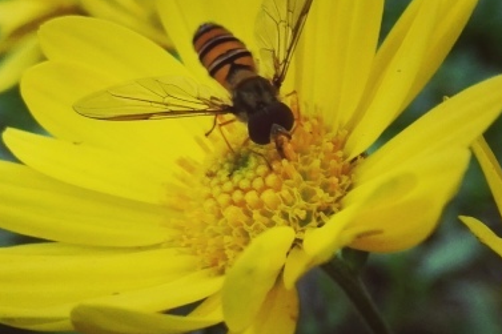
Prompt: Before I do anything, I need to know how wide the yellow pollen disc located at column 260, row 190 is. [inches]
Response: Approx. 0.5 inches

